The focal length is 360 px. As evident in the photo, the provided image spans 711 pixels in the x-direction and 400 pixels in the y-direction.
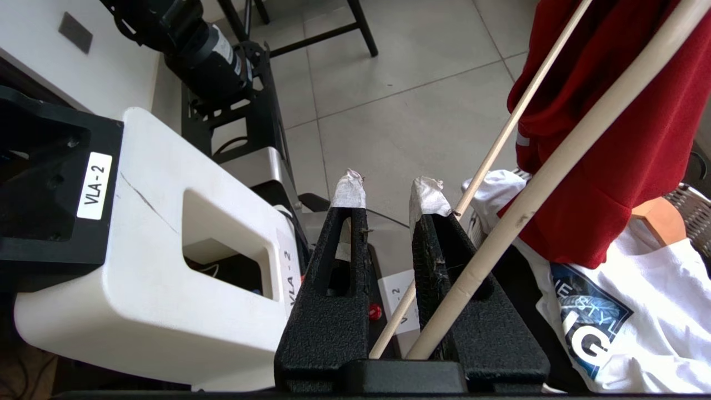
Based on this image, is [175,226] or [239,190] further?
[239,190]

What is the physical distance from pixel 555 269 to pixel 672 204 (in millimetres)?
217

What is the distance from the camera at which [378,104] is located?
1185 mm

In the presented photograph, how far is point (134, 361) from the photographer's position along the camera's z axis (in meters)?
0.247

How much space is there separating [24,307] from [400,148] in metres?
0.983

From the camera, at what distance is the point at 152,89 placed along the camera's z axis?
1441 millimetres

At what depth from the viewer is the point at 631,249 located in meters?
0.512

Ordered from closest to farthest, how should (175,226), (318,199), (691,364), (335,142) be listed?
1. (175,226)
2. (691,364)
3. (318,199)
4. (335,142)

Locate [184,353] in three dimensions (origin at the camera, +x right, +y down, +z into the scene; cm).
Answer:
(-12.4, 10.9, 25.4)

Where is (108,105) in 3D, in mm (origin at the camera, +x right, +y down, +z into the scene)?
(-841, -318, 1197)

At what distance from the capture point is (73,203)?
0.180 m

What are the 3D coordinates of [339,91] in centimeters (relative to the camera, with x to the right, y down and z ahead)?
(-6.6, -38.0, 125.8)

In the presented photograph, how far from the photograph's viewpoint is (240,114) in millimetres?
536

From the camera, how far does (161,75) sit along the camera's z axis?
1529 millimetres

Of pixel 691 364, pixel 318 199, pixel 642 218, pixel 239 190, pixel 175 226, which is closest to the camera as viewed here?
pixel 175 226

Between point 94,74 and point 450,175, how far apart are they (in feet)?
3.922

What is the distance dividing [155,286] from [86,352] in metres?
0.062

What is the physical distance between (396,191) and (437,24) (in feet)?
2.150

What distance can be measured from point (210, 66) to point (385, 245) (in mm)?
426

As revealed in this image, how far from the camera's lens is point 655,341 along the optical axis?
43.4 cm

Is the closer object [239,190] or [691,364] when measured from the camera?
[239,190]

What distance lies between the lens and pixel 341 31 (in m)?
1.202

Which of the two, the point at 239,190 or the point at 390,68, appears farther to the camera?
the point at 390,68
